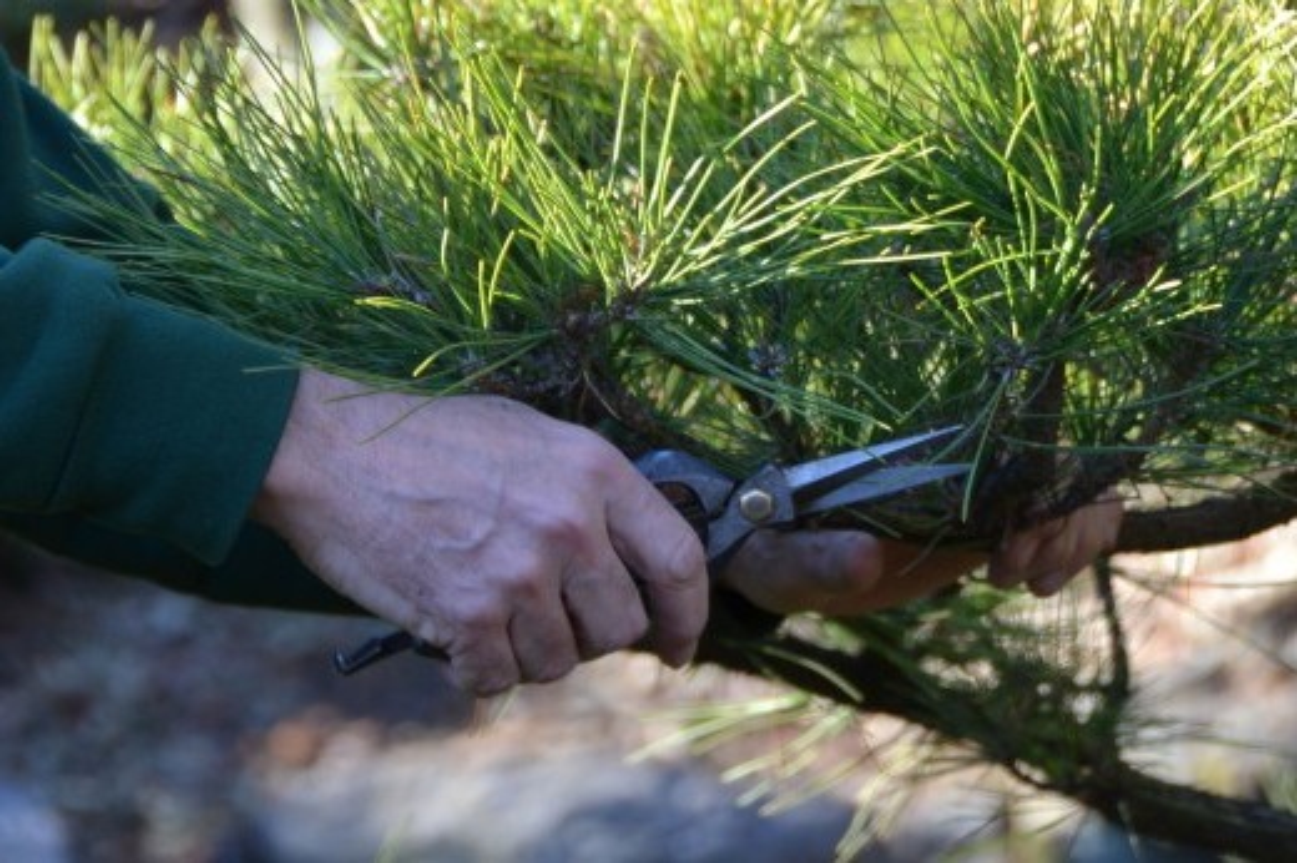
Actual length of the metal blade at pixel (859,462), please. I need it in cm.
5.3 cm.
